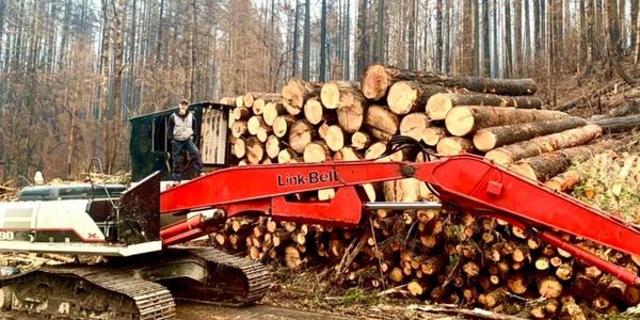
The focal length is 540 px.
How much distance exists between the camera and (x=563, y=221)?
404 centimetres

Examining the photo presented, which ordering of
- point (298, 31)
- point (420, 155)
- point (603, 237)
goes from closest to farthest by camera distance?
point (603, 237), point (420, 155), point (298, 31)

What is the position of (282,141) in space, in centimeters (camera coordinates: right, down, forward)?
(-60, -30, 866)

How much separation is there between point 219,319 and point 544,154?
184 inches

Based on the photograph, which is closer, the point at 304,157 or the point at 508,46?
the point at 304,157

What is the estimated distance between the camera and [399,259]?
718cm

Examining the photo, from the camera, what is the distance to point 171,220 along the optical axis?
252 inches

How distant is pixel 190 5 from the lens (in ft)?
101

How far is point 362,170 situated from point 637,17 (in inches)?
799

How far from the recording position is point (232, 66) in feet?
111

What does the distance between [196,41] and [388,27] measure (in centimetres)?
1390

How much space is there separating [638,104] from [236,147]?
379 inches

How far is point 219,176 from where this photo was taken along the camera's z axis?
5.69m

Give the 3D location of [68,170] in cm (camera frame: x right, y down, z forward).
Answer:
(-1244, 50, 2698)

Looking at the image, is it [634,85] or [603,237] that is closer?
[603,237]

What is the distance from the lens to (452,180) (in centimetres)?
445

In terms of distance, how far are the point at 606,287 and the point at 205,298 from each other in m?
4.68

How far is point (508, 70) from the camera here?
2716 centimetres

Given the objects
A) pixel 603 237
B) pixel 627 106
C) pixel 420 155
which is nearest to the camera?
pixel 603 237

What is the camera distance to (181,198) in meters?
5.87

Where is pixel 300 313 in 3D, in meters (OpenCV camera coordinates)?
(-0.23, 1.82, 6.48)

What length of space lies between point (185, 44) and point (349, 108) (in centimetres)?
2871

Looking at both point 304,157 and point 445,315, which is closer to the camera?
point 445,315
